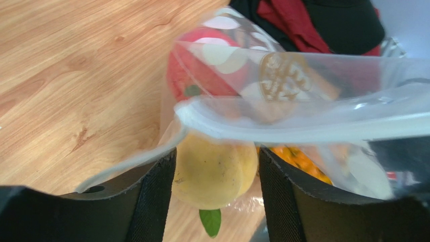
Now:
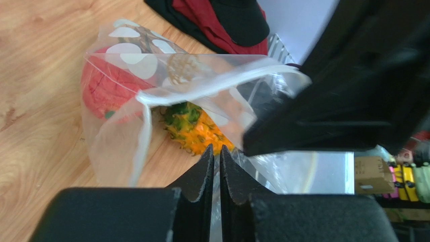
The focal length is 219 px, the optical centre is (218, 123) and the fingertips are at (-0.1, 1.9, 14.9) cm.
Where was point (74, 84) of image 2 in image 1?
[143, 103]
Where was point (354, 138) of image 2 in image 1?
out of view
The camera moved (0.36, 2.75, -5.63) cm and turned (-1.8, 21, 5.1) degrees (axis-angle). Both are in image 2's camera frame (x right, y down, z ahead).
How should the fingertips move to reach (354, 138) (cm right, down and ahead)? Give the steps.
In image 1: out of view, so can't triangulate
Depth by eye ≈ 13.6 cm
Right of the camera ≈ 8.6 cm
Down from the camera ≈ 1.0 cm
Offset = (right, down, depth) - fingertips = (8.6, 1.0, 13.6) - (-0.1, 1.9, 14.9) = (8.7, -0.9, -1.3) cm
Between the fingers? no
